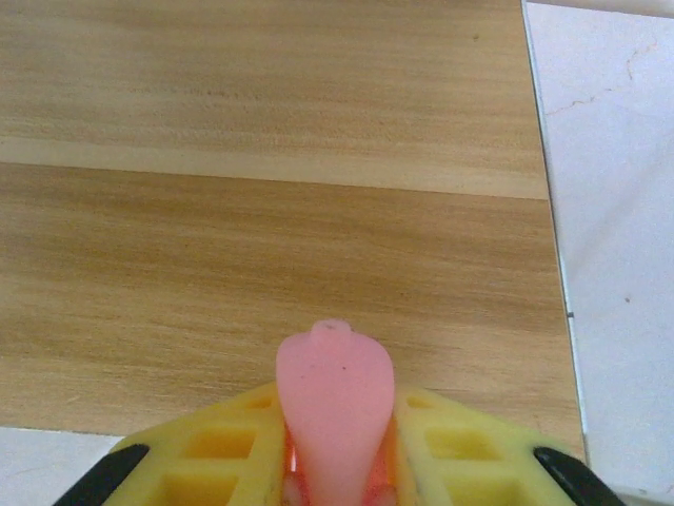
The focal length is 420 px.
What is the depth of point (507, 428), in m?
0.069
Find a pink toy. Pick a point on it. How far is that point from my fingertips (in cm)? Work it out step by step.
Where the fingertips would meet: pixel (340, 401), depth: about 9.4 cm
Pink toy: pixel (335, 380), depth: about 7.7 cm
Ahead = object depth - fingertip depth = 7.7 - 9.4 = -1.7 cm
Right of the fingertips: about -0.1 cm
Down from the fingertips: about -1.0 cm
Straight-line distance = sqrt(ahead^2 + right^2 + down^2) = sqrt((-1.7)^2 + (-0.1)^2 + (-1.0)^2) = 2.0 cm
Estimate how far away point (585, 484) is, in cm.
5.4
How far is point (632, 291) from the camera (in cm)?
29.3
